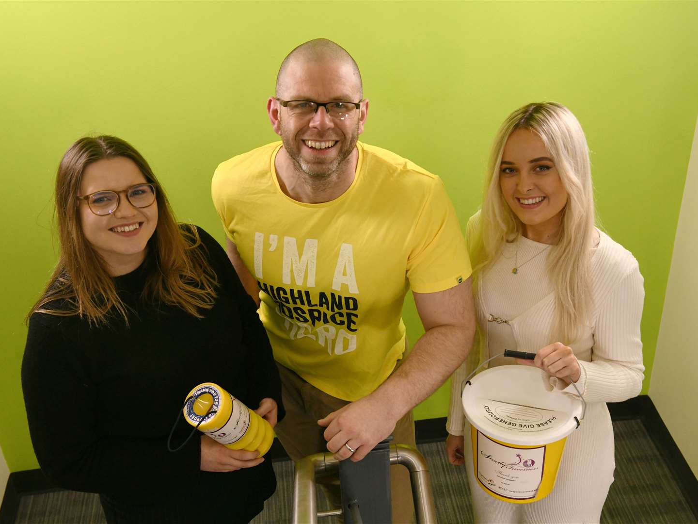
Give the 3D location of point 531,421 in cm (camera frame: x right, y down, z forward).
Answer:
(44, 39, 148)

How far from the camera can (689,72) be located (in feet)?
7.58

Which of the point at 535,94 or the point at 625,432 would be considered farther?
the point at 625,432

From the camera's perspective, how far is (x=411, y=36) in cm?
217

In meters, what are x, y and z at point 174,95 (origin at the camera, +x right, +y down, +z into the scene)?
(-0.61, -0.59, 2.18)

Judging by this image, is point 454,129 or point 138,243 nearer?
point 138,243

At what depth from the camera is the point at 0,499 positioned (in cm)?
267

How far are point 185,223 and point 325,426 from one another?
0.70 m

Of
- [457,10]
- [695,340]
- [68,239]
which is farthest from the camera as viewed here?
[695,340]

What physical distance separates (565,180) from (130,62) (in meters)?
1.49

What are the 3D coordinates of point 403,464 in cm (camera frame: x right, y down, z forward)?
(11, 41, 125)

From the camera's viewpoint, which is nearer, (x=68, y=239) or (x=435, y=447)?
(x=68, y=239)

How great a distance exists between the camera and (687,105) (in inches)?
93.1

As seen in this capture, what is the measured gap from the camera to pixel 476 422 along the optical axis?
4.85 feet

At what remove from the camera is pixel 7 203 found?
227 cm

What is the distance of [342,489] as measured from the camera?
4.10 ft

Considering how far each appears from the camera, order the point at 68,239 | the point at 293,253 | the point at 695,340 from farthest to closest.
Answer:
the point at 695,340 → the point at 293,253 → the point at 68,239

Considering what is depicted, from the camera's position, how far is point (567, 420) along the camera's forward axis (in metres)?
1.48

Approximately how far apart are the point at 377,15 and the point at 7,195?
1476mm

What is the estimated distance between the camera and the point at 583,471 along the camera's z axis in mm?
1689

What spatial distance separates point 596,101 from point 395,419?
154 centimetres

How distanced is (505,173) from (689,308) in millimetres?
1414

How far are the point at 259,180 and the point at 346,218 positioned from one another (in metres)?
0.31
